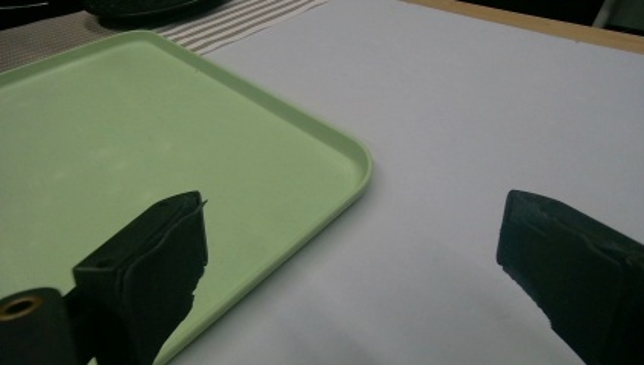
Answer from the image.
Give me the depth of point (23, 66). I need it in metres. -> 0.336 m.
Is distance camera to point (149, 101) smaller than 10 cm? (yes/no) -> No.
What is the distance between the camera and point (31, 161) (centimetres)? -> 24.1 cm.
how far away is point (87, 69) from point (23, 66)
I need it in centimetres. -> 5.8 cm.
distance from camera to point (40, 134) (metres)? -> 0.266 m.
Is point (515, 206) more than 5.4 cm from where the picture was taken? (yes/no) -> Yes.
